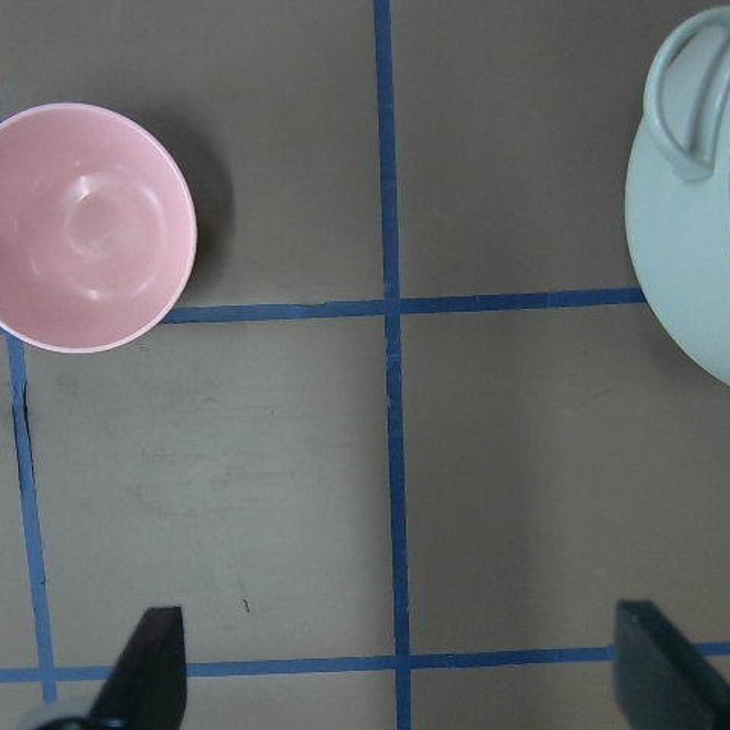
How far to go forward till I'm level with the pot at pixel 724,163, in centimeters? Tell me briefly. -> Roughly 15.6 cm.
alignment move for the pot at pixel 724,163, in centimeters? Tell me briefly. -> That's 15.4 cm right and 13.0 cm up.
